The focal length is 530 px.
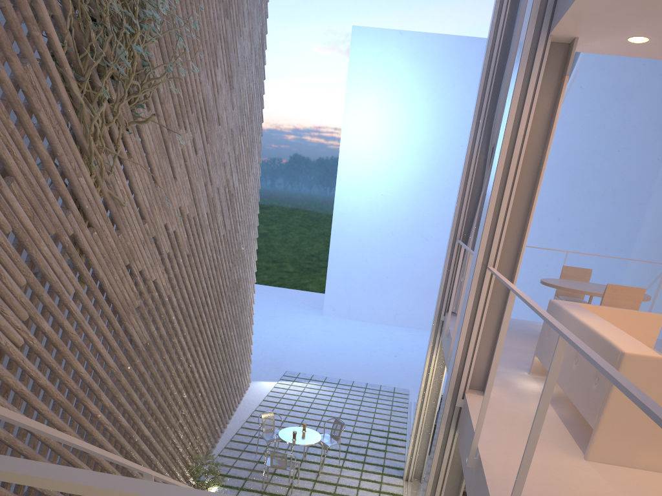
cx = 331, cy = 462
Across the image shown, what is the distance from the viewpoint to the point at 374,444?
16.5ft

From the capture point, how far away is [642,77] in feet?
26.0

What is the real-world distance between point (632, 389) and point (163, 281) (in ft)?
8.65

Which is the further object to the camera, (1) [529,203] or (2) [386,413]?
(2) [386,413]

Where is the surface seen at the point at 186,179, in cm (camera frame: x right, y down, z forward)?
(-81, -158, 298)

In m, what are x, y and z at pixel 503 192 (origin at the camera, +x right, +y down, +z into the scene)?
(0.60, -0.93, 1.84)

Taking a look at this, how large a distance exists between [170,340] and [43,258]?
1576 millimetres

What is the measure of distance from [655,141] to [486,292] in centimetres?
882

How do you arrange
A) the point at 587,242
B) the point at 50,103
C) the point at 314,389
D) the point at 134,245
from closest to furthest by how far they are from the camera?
1. the point at 50,103
2. the point at 134,245
3. the point at 314,389
4. the point at 587,242

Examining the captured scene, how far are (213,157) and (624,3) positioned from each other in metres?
2.74

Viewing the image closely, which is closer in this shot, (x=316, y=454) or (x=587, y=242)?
(x=316, y=454)

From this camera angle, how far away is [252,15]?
4076 mm

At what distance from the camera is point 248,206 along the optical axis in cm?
479

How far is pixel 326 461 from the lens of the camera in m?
4.59

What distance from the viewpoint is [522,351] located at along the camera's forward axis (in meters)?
2.96

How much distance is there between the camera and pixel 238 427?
506 centimetres

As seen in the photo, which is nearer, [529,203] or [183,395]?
[529,203]

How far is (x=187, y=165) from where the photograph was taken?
117 inches

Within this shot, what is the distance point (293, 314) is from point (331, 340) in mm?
1830

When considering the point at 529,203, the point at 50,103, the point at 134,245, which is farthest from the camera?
the point at 134,245

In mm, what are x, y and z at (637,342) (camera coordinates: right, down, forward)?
(950, -369, 1647)

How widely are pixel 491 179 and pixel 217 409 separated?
319 centimetres

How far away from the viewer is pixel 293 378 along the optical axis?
21.4 feet
